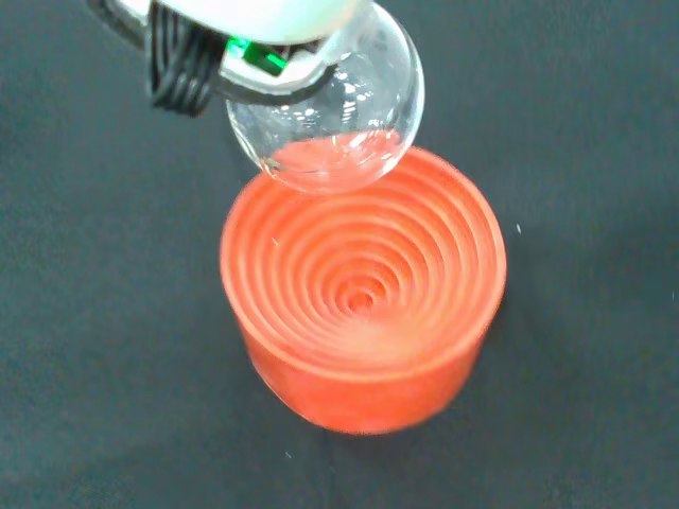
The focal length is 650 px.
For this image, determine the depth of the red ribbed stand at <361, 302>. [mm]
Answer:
~233 millimeters
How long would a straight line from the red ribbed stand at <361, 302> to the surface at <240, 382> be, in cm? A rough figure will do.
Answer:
~6 centimeters
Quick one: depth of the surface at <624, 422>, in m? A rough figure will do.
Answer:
~0.24 meters
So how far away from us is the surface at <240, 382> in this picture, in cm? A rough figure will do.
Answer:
~25 centimeters
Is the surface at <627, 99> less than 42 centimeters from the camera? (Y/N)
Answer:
Y
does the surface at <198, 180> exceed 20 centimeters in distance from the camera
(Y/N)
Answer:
Y
